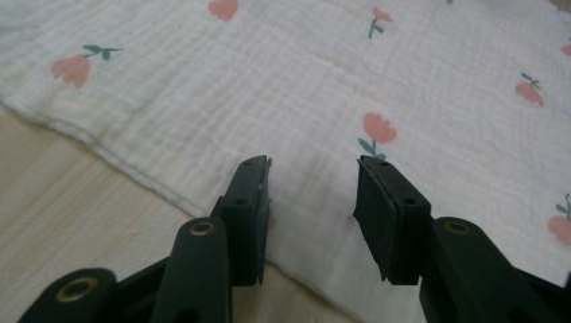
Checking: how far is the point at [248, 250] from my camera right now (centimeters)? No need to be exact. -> About 7 cm.
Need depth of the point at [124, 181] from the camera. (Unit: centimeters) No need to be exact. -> About 11 cm.
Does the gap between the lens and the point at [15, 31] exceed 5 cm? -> Yes.
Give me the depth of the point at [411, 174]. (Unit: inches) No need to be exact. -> About 5 in.
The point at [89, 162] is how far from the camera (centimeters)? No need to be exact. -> About 11 cm.
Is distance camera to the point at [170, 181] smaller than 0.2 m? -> Yes.
